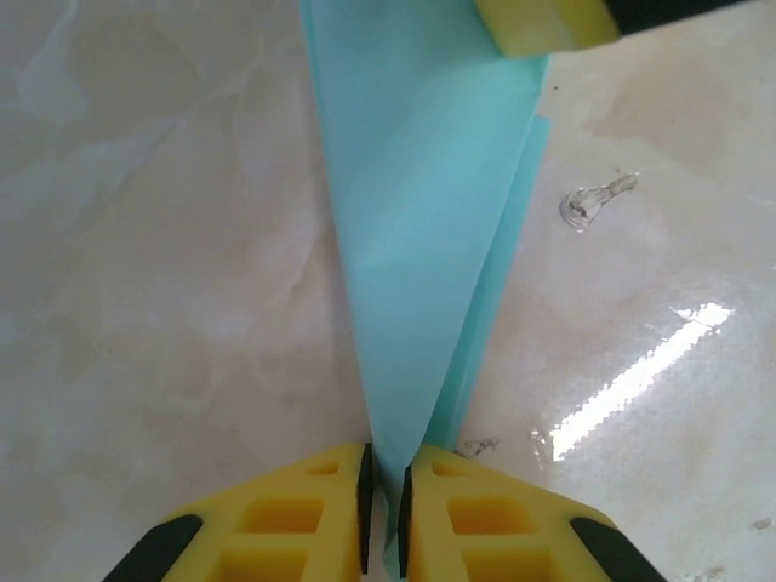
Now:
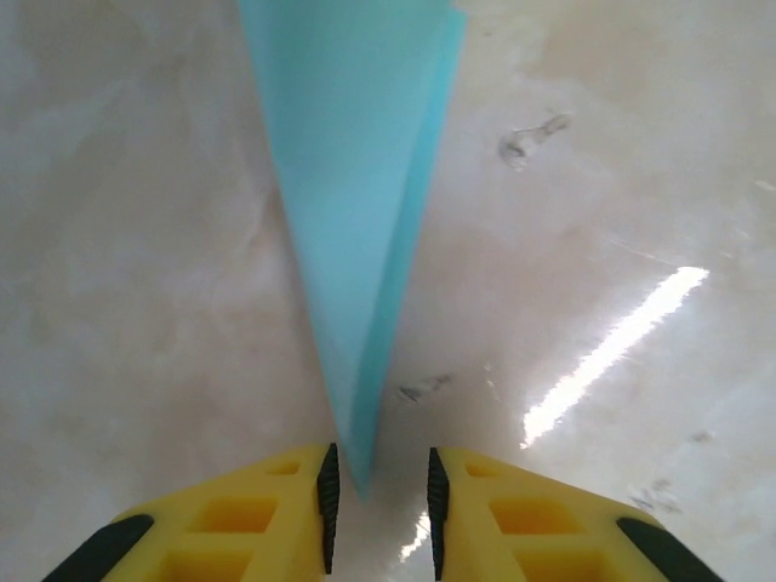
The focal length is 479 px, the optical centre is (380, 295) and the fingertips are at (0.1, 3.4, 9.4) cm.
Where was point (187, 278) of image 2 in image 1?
[224, 322]
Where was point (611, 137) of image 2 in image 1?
[681, 200]
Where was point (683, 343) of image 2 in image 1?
[745, 423]
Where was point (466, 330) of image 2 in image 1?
[514, 394]
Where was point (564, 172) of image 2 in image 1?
[628, 235]
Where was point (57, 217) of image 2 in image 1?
[95, 251]
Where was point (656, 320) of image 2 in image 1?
[715, 396]
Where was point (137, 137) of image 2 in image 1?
[183, 175]
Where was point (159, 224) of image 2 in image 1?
[199, 265]
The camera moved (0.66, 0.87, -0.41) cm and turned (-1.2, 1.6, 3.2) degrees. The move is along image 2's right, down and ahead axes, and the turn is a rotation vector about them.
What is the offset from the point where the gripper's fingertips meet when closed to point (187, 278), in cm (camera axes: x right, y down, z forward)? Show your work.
Match in image 1: (224, 322)
Lens distortion: small
Corrected for the turn = (224, 322) rotated by (1.2, -1.6, -3.2) degrees = (211, 321)
Parallax in y = 321 − 278 = 43 px
Pixels from centre = 321 − 295 = 26 px
Depth = (focal length × move down − pixels from centre × move ahead) ÷ parallax = (479 × 0.87 − 26 × (-0.41)) ÷ 43 = (416.73 − (-10.66)) ÷ 43 = 427.39 ÷ 43 = 9.9 cm
Right of the camera = (x − centre x) × depth ÷ focal length = (187 − 380) × 9.9 ÷ 479 = -4.0 cm
Down from the camera = (y − centre y) × depth ÷ focal length = (278 − 295) × 9.9 ÷ 479 = -0.4 cm
From the fingertips = (right, down, depth) − fingertips = (-4.0, -0.4, 9.9) − (0.1, 3.4, 9.4) = (-4.1, -3.8, 0.5) cm
Between the fingers? no
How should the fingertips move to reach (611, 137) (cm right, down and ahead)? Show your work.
Match in image 1: (681, 200)
Lens distortion: small
Corrected for the turn = (681, 200) rotated by (1.2, -1.6, -3.2) degrees = (658, 175)
Parallax in x = 658 − 611 = 47 px
Pixels from centre = 658 − 380 = 278 px
Depth = (focal length × move right − pixels from centre × move ahead) ÷ parallax = (479 × 0.66 − 278 × (-0.41)) ÷ 47 = (316.14 − (-113.98)) ÷ 47 = 430.12 ÷ 47 = 9.2 cm
Right of the camera = (x − centre x) × depth ÷ focal length = (611 − 380) × 9.2 ÷ 479 = 4.4 cm
Down from the camera = (y − centre y) × depth ÷ focal length = (137 − 295) × 9.2 ÷ 479 = -3.0 cm
From the fingertips = (right, down, depth) − fingertips = (4.4, -3.0, 9.2) − (0.1, 3.4, 9.4) = (4.3, -6.4, -0.2) cm
Between the fingers? no
